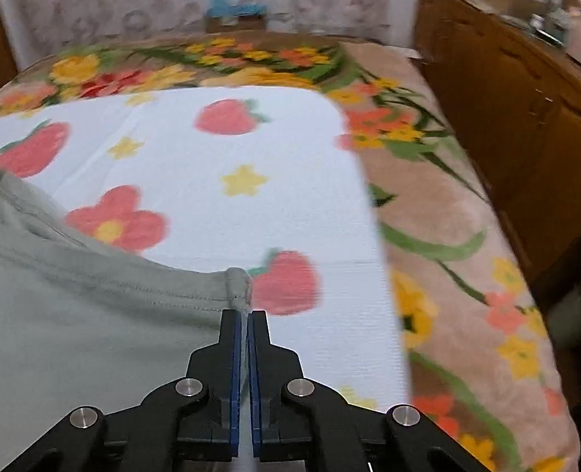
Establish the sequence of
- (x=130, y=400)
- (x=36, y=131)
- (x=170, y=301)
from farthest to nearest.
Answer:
(x=36, y=131)
(x=170, y=301)
(x=130, y=400)

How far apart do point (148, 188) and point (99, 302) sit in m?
0.076

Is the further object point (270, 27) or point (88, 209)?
point (270, 27)

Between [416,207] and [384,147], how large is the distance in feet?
0.586

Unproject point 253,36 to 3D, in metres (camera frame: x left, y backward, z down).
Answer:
(0.115, -1.137, -0.740)

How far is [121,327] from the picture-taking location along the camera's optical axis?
5.21 inches

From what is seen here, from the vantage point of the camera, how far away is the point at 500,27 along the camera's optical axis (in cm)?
99.7

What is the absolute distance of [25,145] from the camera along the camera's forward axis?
218mm

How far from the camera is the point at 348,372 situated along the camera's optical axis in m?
0.132

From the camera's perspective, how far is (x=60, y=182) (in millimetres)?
189

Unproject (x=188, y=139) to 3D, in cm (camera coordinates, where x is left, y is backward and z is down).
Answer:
(6.6, -21.8, -6.4)

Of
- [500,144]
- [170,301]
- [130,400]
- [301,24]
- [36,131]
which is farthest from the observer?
[301,24]

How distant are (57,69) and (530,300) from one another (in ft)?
4.710

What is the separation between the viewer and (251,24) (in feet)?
4.847

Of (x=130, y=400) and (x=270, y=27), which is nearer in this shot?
(x=130, y=400)

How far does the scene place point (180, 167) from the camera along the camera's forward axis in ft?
0.654

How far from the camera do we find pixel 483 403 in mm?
354

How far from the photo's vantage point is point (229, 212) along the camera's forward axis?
17.9 centimetres

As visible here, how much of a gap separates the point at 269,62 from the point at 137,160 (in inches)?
34.79

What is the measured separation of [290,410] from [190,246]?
0.105m

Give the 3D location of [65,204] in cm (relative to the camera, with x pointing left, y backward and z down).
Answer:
(13.3, -17.7, -1.9)

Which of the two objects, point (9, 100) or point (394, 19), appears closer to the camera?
point (9, 100)

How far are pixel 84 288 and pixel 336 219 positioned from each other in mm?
131
